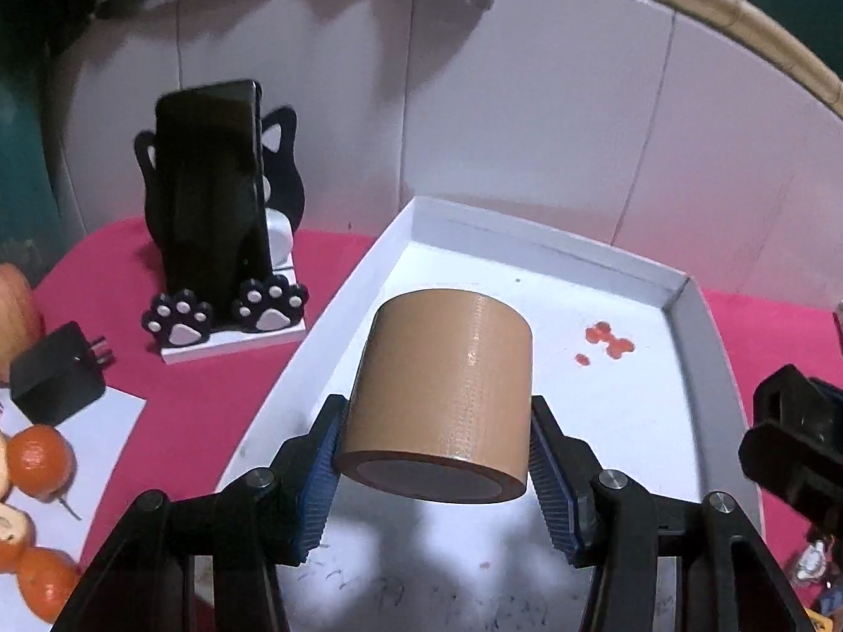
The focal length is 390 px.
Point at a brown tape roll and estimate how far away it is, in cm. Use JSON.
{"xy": [436, 424], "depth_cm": 8.1}
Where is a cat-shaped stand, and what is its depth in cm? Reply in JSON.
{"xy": [187, 327], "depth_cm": 19.7}
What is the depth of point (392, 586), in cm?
13.8
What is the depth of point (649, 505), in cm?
6.4
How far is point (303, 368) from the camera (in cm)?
18.3
